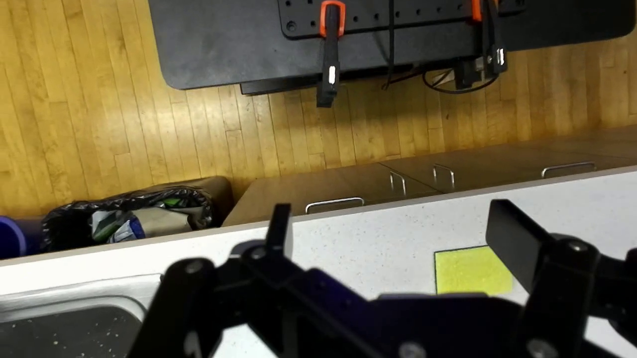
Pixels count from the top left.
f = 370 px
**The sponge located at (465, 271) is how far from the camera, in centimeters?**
Roughly 55.1 centimeters.

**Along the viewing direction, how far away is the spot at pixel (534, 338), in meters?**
Roughly 0.072 meters.

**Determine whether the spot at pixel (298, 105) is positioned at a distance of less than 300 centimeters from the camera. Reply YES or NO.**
YES

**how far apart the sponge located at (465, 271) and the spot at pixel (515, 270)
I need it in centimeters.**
Somewhere around 44.9 centimeters.

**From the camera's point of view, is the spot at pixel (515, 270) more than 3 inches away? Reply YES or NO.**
YES

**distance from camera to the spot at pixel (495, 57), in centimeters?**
43.9 centimeters, roughly.

